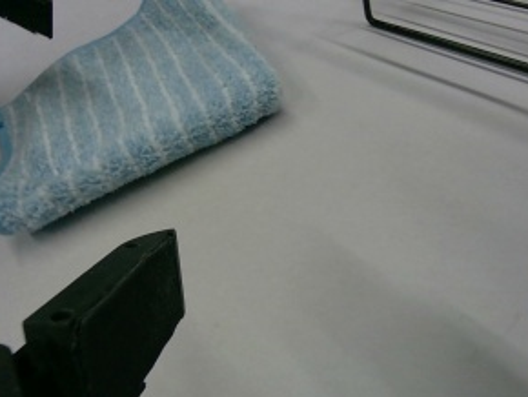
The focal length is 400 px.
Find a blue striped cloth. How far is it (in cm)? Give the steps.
Location: (153, 91)
Edge pixels: (3, 157), (246, 40)
Apparent size = sqrt((246 - 3)^2 + (157 - 40)^2) = 270 px
Real size ≈ 15.0 cm
Depth = focal length * real size / apparent size = 400 * 15.0 / 270 = 22.2 cm
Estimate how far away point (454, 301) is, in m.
0.14
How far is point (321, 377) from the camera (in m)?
0.13
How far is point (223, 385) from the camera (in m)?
0.14
